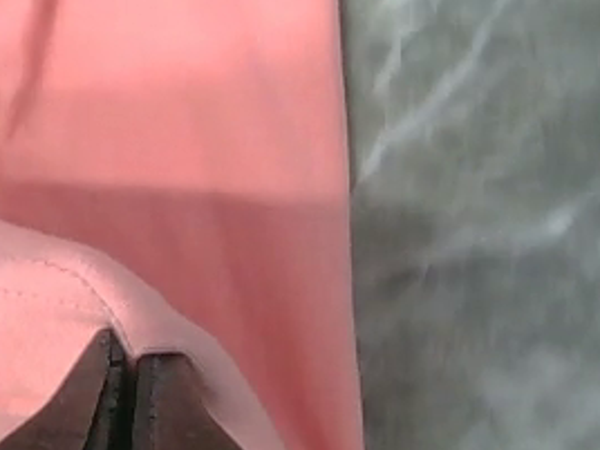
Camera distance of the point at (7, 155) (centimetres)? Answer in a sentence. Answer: I'd estimate 25.3 centimeters.
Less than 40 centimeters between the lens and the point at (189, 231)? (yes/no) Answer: yes
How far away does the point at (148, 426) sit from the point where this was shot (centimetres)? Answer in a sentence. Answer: The depth is 9.8 centimeters.
